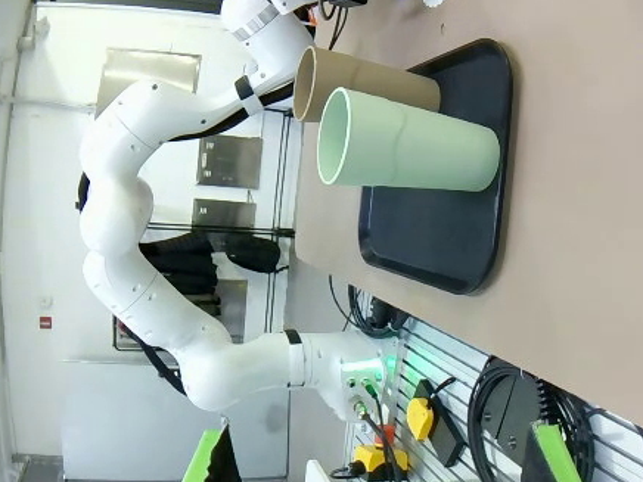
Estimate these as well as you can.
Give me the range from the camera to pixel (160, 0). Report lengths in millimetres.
4214 mm
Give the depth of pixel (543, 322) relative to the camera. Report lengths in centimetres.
42 cm
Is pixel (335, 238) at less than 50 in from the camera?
yes
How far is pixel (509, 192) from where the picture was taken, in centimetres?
47 cm
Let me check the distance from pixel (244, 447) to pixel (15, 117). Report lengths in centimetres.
342 cm
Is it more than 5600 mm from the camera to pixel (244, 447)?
no
